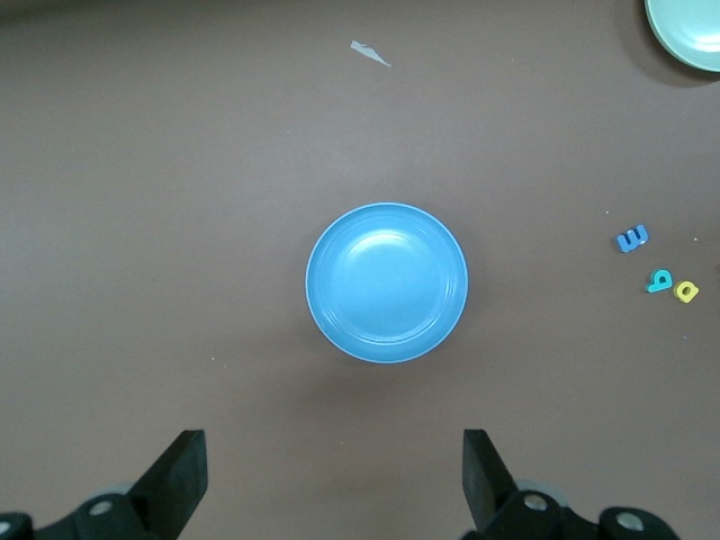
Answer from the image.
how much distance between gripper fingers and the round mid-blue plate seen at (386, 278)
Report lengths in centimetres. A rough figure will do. 39 cm
